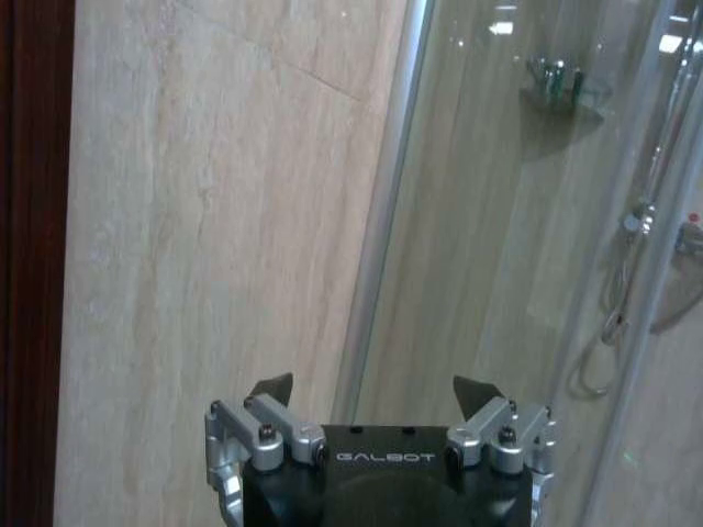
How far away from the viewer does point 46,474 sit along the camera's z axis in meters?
0.406

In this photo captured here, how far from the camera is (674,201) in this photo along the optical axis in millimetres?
473

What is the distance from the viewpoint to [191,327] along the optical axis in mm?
505

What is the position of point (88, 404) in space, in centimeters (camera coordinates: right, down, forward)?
(-32.8, 12.5, 43.3)

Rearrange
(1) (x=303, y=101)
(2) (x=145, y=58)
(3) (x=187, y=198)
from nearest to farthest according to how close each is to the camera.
(2) (x=145, y=58), (3) (x=187, y=198), (1) (x=303, y=101)

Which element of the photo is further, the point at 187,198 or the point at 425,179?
the point at 425,179

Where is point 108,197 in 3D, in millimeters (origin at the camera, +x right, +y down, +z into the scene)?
(-281, -60, 400)

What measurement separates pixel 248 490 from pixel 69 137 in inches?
14.72

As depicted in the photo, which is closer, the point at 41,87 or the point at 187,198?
the point at 41,87

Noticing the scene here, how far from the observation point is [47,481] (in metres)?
0.408

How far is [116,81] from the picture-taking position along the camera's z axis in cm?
38.3

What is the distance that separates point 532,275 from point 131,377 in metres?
0.590

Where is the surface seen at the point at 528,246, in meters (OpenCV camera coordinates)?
(0.275, -0.026, 0.570)

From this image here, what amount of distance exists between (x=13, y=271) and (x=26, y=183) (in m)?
0.067

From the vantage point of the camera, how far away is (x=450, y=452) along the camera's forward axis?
12.3 cm

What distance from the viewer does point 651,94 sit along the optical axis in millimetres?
468

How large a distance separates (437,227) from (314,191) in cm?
23.1

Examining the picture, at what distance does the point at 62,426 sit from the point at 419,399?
537mm

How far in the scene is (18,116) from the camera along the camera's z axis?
0.326 metres

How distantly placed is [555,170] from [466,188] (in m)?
0.139

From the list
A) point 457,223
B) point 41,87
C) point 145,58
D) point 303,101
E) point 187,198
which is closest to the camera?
point 41,87

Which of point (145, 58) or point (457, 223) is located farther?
point (457, 223)

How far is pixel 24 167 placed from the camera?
335 mm
